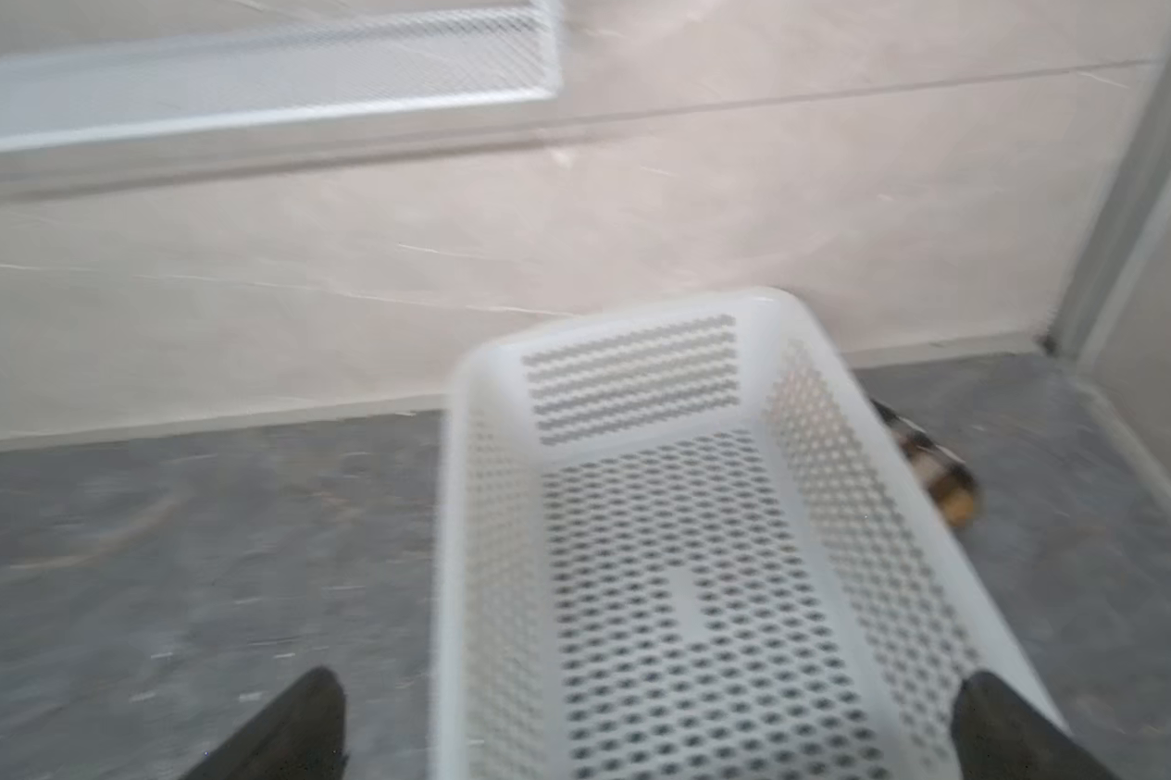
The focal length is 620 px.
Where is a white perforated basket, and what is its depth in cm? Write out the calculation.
Position in the image: (467, 557)
Endpoints: (438, 593), (984, 593)
Span in pixels = 984 - 438 = 546 px
Actual span ≈ 27.5 cm
Depth = focal length × actual span / span in pixels = 620 × 27.5 / 546 = 31.2 cm
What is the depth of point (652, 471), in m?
0.493
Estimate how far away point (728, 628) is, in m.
0.399
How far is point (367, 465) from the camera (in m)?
0.518
